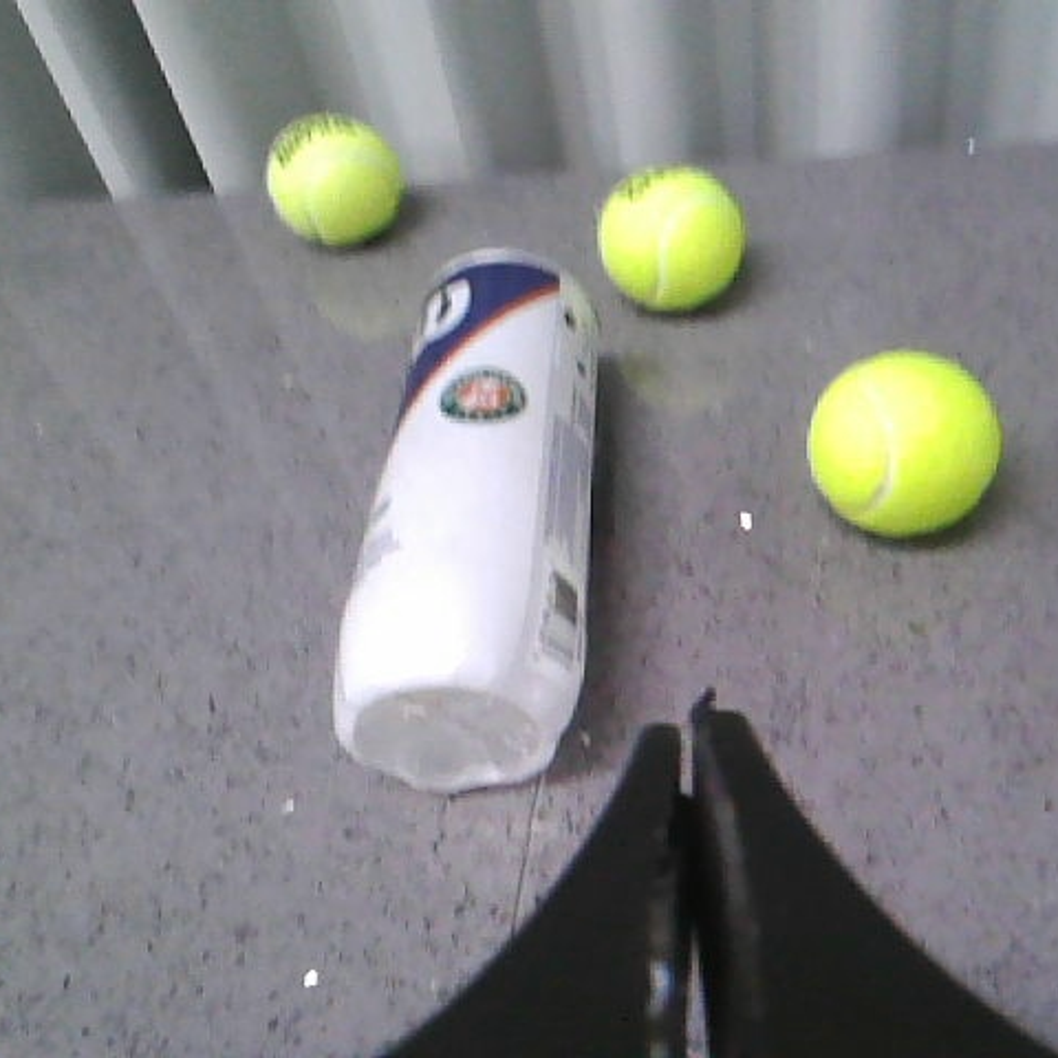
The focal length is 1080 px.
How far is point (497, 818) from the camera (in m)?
0.337
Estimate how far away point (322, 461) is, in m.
0.465
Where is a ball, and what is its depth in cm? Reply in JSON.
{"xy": [904, 430], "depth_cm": 36.3}
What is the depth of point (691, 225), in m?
0.481
